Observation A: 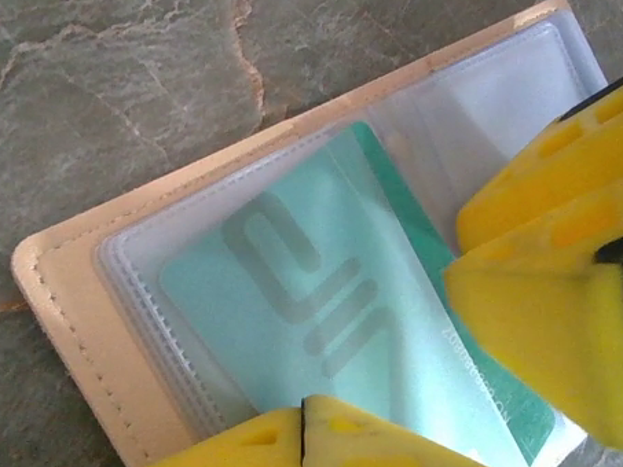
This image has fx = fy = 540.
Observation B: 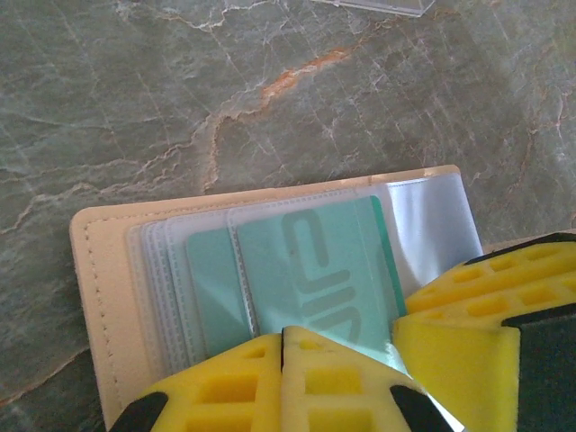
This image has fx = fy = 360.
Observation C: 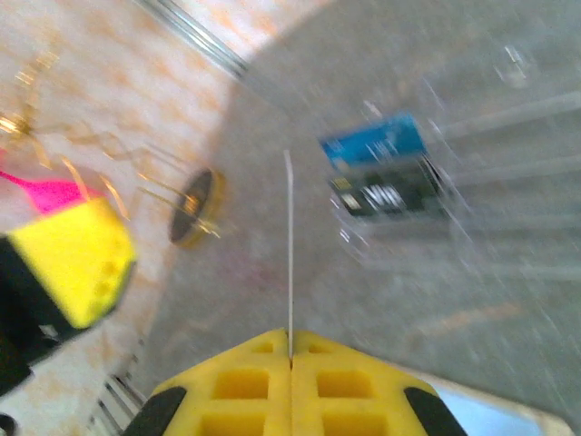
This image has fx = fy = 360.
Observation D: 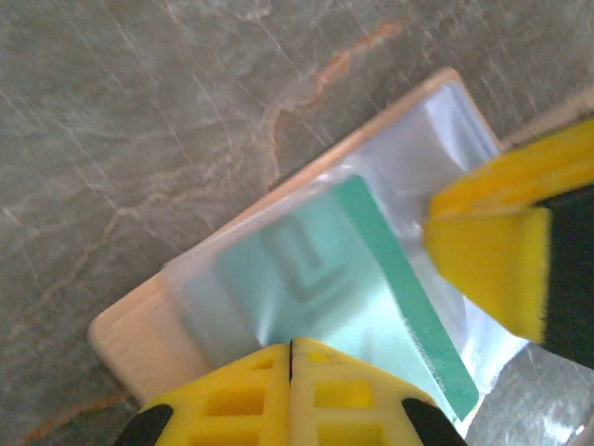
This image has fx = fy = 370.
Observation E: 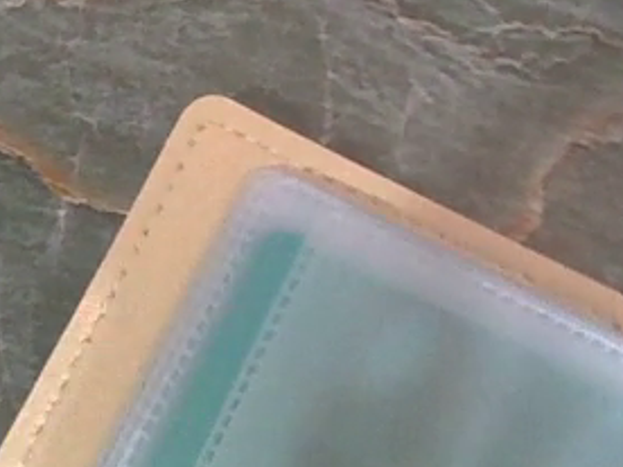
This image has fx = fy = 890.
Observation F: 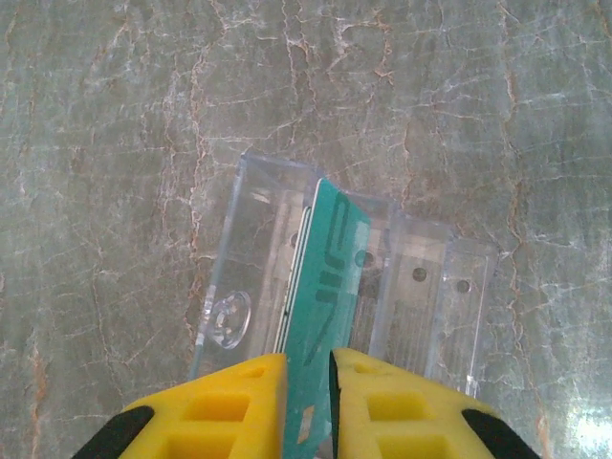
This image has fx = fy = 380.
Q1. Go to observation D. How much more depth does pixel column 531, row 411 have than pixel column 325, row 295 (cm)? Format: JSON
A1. {"answer_cm": 3.8}

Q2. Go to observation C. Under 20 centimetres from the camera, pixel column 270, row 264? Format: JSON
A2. {"answer": false}

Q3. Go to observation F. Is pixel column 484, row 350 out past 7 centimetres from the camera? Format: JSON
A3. {"answer": true}

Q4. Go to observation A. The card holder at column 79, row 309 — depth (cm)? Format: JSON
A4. {"answer_cm": 8.9}

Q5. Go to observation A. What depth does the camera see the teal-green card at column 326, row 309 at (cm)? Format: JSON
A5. {"answer_cm": 10.5}

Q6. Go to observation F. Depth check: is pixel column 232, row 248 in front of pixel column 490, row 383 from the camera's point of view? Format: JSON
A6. {"answer": false}

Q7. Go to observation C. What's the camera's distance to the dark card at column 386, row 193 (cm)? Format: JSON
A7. {"answer_cm": 27.3}

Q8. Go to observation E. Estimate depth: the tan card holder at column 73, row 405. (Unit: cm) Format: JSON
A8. {"answer_cm": 11.4}

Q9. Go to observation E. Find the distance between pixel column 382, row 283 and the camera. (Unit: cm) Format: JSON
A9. {"answer_cm": 11.1}

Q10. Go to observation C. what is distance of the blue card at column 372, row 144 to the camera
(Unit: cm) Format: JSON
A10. {"answer_cm": 26.6}

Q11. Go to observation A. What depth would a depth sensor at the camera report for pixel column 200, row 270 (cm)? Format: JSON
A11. {"answer_cm": 9.6}

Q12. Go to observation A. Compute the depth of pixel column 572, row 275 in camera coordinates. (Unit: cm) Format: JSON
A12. {"answer_cm": 7.5}

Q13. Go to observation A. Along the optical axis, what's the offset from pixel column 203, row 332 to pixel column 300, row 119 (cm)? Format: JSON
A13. {"answer_cm": 2.1}

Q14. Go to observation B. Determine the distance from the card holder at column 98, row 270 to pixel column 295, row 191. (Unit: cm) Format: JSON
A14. {"answer_cm": 6.6}

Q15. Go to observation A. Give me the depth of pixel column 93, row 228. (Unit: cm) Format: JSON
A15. {"answer_cm": 9.3}

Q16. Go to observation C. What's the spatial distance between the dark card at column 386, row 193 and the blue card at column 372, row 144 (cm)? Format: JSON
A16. {"answer_cm": 3.8}

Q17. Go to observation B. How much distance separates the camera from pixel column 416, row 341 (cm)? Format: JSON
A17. {"answer_cm": 10.8}

